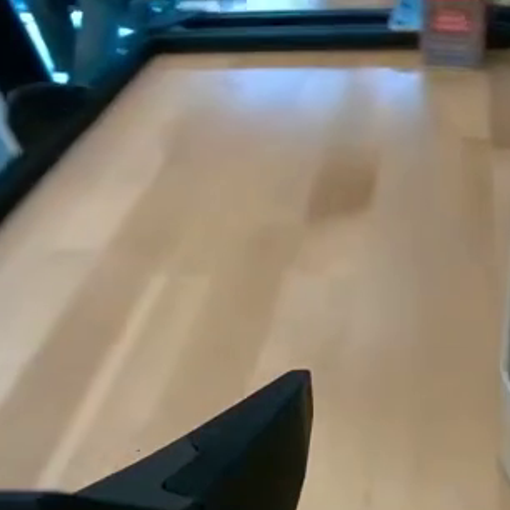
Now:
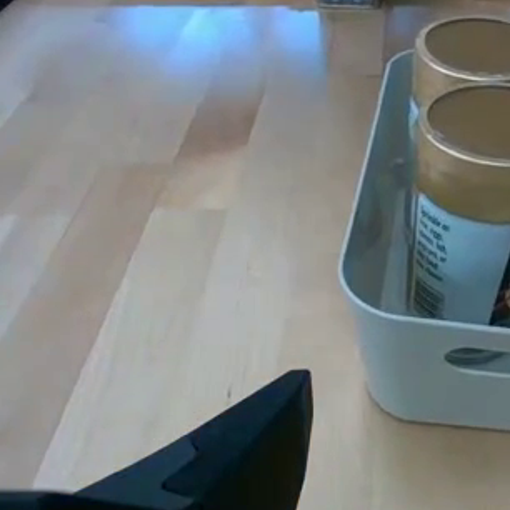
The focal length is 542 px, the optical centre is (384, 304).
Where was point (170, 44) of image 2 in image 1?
[289, 108]
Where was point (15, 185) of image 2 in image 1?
[162, 247]
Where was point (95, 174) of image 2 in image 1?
[232, 237]
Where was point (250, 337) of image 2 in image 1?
[385, 407]
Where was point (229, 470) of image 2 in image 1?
on the gripper
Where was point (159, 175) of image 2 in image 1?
[289, 240]
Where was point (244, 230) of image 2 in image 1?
[371, 298]
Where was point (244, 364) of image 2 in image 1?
[381, 434]
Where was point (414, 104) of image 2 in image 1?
out of view
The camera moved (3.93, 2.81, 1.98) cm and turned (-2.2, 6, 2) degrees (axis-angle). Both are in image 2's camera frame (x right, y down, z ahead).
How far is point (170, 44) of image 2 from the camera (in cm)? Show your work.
In image 1: (289, 108)
Lens distortion: small
Without the rotation = (289, 108) rotated by (2.2, -6, -2) degrees = (220, 83)
Disparity in x = 220 − 170 = 50 px
Pixels from centre = 220 − 384 = -164 px
Depth = (focal length × move right − pixels from centre × move ahead) ÷ disparity = (542 × 3.93 − (-164) × 1.98) ÷ 50 = (2130.06 − (-324.72)) ÷ 50 = 2454.78 ÷ 50 = 49.1 cm
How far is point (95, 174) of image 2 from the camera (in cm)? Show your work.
In image 1: (232, 237)
Lens distortion: small
Without the rotation = (232, 237) rotated by (2.2, -6, -2) degrees = (165, 220)
Disparity in x = 165 − 95 = 70 px
Pixels from centre = 165 − 384 = -219 px
Depth = (focal length × move right − pixels from centre × move ahead) ÷ disparity = (542 × 3.93 − (-219) × 1.98) ÷ 70 = (2130.06 − (-433.62)) ÷ 70 = 2563.68 ÷ 70 = 36.6 cm
